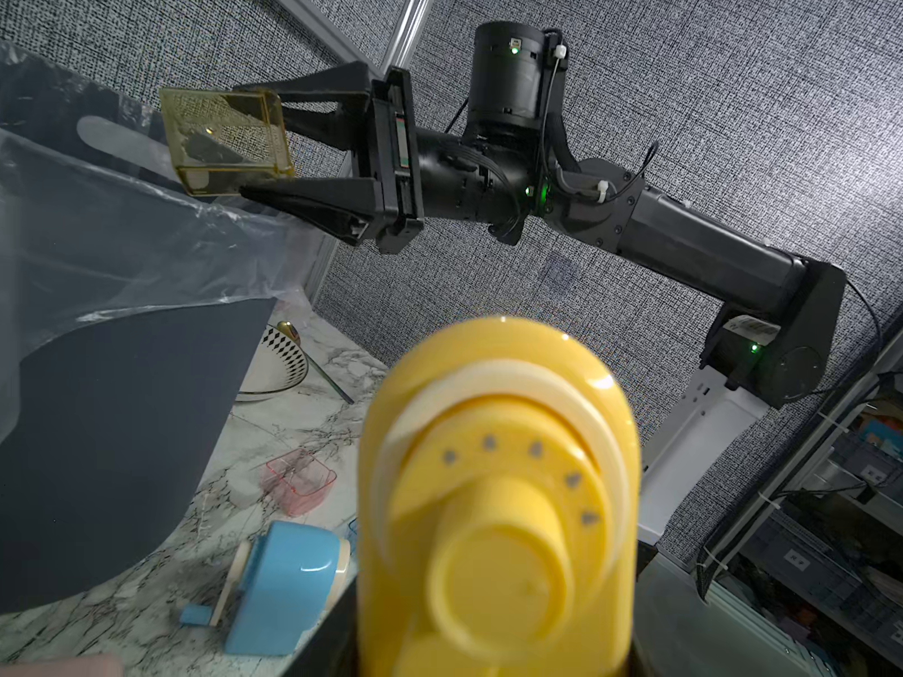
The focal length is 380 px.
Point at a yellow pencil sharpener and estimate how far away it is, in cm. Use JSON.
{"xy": [497, 480], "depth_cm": 5.7}
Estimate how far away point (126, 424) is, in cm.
20.3
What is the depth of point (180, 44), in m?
0.479
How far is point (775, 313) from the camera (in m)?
0.346
